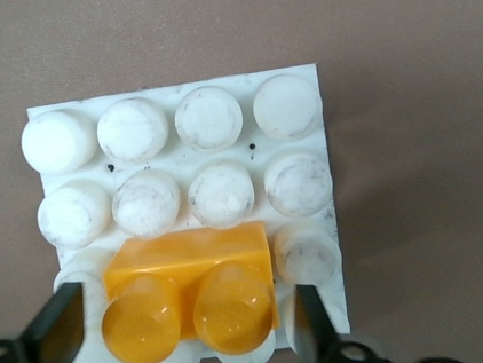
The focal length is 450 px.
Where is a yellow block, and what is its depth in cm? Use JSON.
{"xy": [192, 283], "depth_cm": 16.0}
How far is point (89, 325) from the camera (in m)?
0.189
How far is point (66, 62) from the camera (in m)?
0.197
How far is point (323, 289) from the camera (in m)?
0.188
